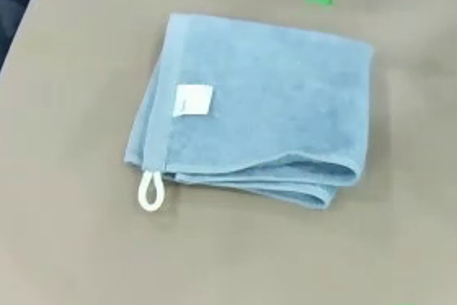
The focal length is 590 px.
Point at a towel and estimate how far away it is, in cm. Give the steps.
Location: (252, 106)
Edge pixels: (139, 110), (368, 121)
Span in the image = sqrt((368 - 139)^2 + (121 - 110)^2) = 229 px
Physical span: about 19.7 cm
Distance from the camera = focal length * physical span / span in the image = 590 * 19.7 / 229 = 50.8 cm
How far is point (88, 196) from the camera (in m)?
0.474
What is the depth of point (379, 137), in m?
0.512
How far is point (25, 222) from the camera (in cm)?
46.1
